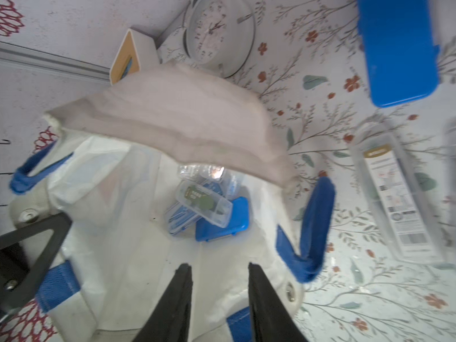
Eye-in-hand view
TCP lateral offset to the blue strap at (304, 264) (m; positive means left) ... -0.063
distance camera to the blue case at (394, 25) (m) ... 0.196
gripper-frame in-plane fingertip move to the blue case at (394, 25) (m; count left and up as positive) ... (-0.177, 0.123)
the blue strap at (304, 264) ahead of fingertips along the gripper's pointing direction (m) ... 0.037
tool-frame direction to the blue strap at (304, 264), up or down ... down
